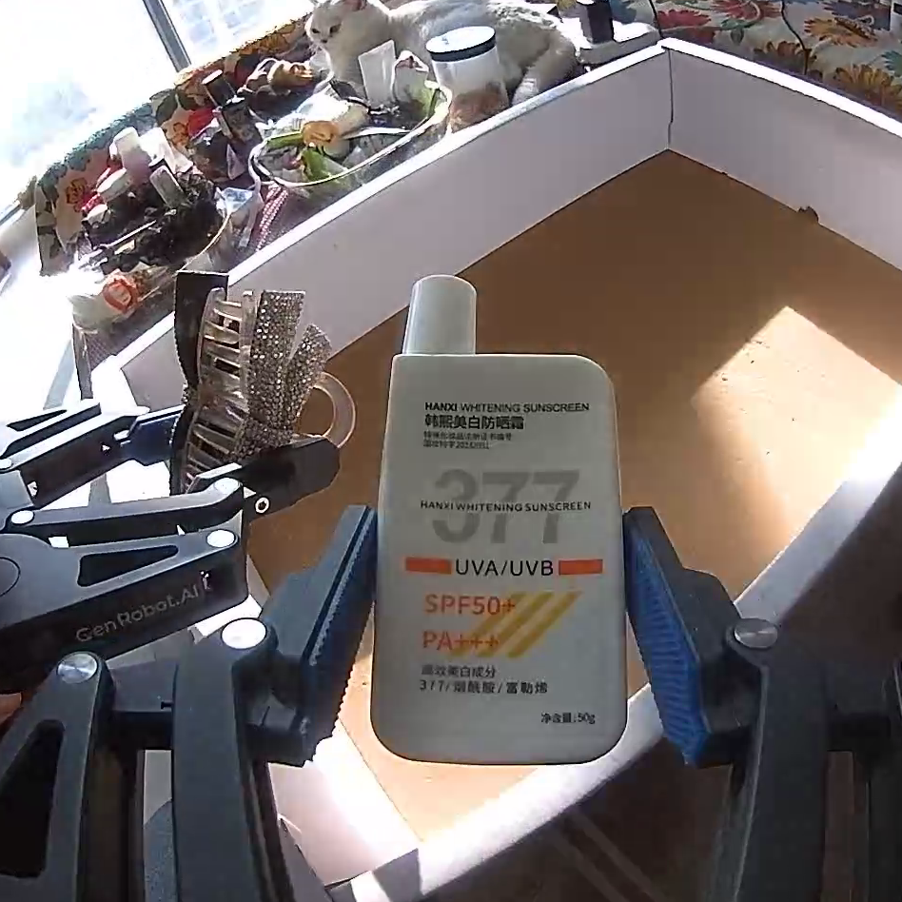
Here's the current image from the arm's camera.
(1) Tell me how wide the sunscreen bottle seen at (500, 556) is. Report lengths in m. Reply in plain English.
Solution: The width across the sunscreen bottle seen at (500, 556) works out to 0.049 m.
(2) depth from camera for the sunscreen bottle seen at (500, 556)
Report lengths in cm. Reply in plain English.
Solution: The estimated depth of the sunscreen bottle seen at (500, 556) from the camera is 11.2 cm.
